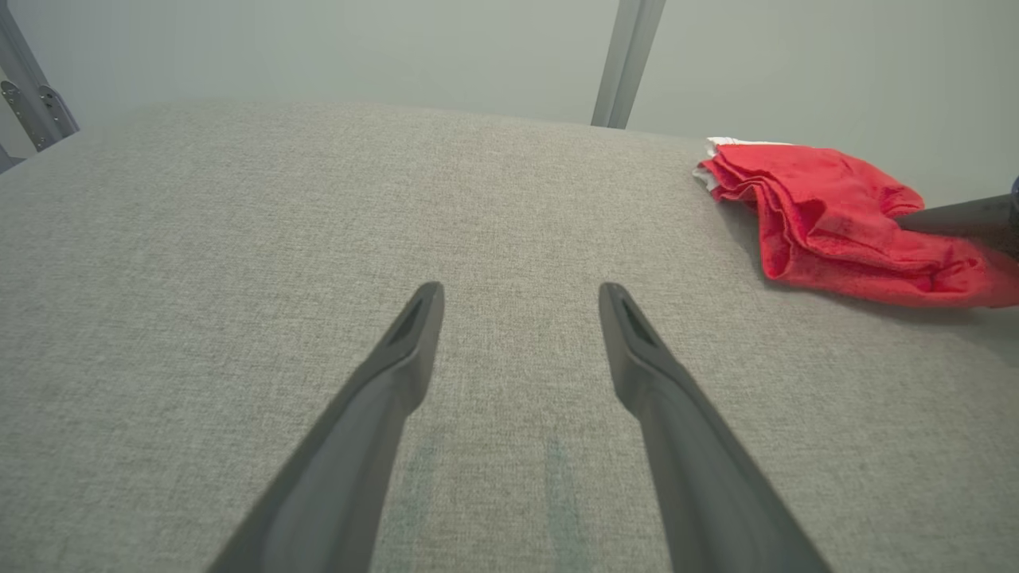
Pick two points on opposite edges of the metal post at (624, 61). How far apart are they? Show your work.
Physical span ≈ 6.8 cm
Edges: (605, 57), (644, 66)
Span in pixels = √((644 - 605)² + (66 - 57)²) = 40 px
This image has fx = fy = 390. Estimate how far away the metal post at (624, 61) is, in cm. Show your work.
Depth = focal length · physical span / span in pixels = 390 · 6.8 / 40 = 66.3 cm
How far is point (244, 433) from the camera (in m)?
0.137
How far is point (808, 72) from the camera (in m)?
0.629
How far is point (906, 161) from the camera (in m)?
0.725
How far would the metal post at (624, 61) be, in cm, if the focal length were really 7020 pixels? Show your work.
Depth = focal length · physical span / span in pixels = 7020 · 6.8 / 40 = 1193.4 cm
